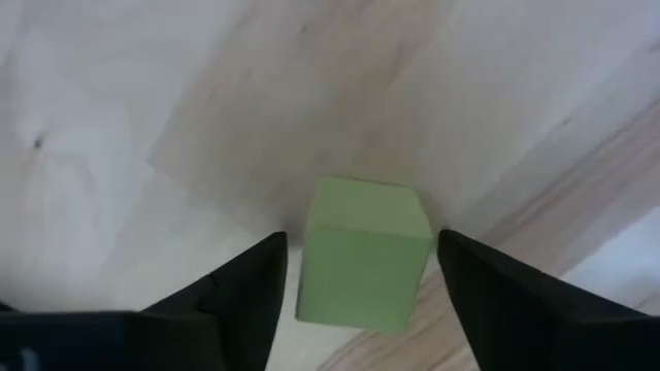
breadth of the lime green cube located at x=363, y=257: 3 cm
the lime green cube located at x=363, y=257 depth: 9 cm
